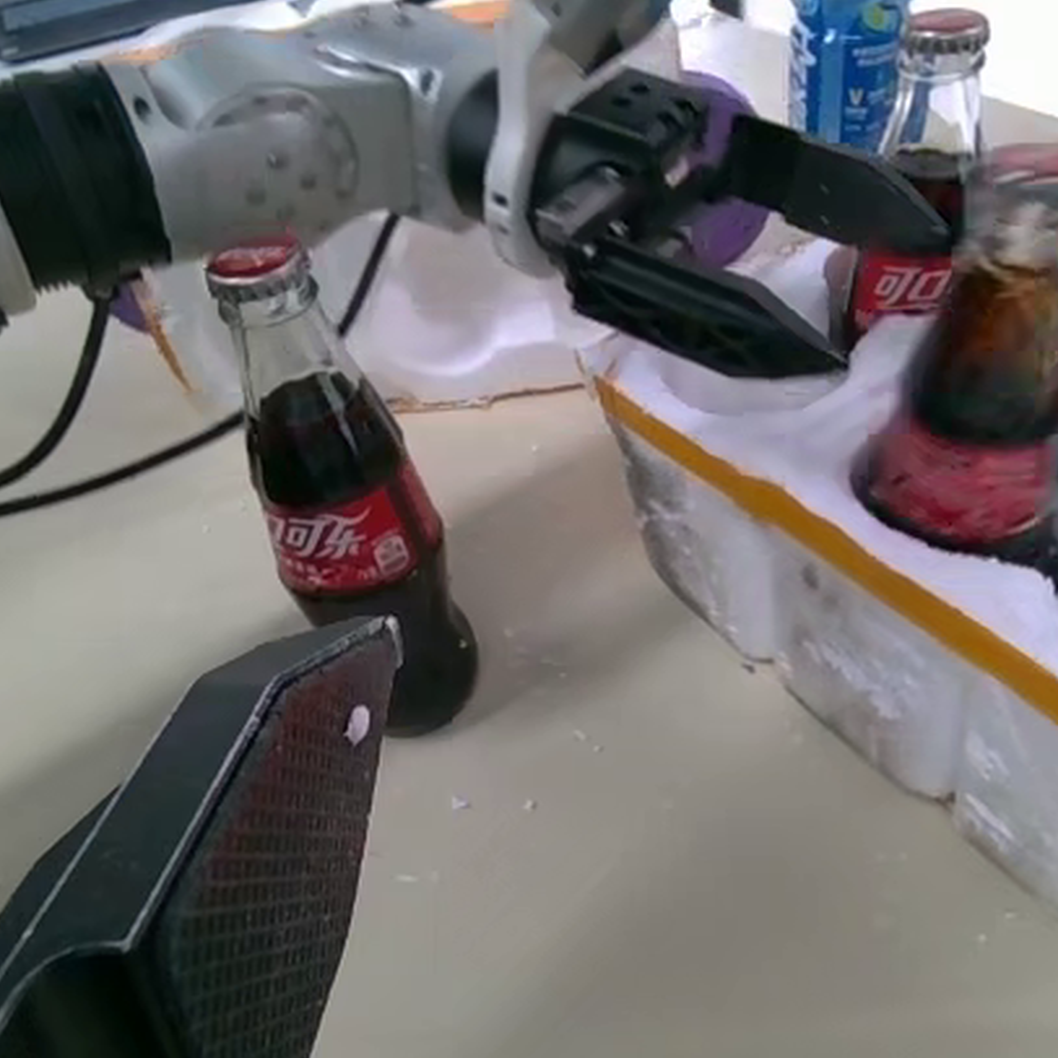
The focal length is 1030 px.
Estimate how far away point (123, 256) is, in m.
0.280
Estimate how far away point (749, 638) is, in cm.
37.2
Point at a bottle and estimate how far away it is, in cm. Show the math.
Location: (354, 523)
Opposite edges: (263, 510), (413, 467)
Apparent span = sqrt((413 - 263)^2 + (510 - 467)^2) = 156 px
True span: about 4.6 cm
Depth = focal length * true span / apparent span = 1030 * 4.6 / 156 = 30.4 cm
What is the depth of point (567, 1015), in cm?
29.4
